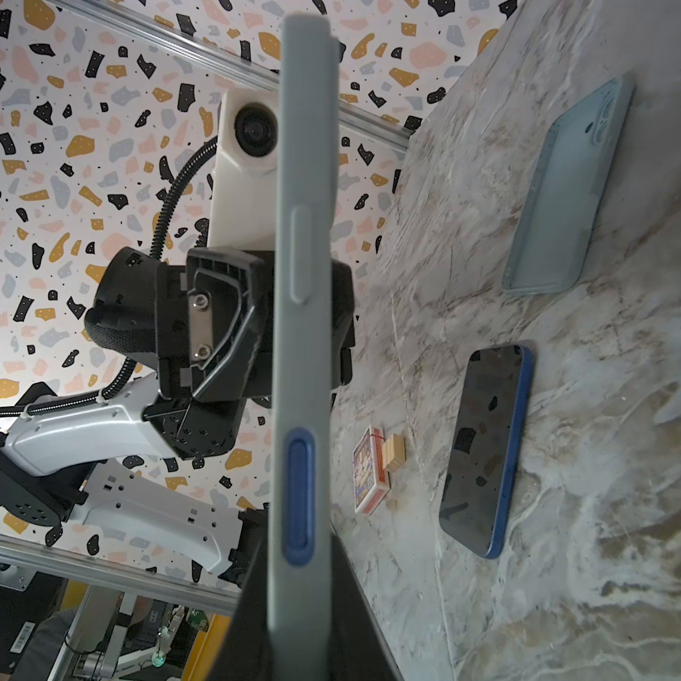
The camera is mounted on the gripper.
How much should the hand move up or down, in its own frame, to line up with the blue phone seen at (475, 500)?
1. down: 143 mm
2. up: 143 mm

1

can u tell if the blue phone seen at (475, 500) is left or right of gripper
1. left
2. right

2

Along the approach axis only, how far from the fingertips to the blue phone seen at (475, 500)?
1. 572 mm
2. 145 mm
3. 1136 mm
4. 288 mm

2

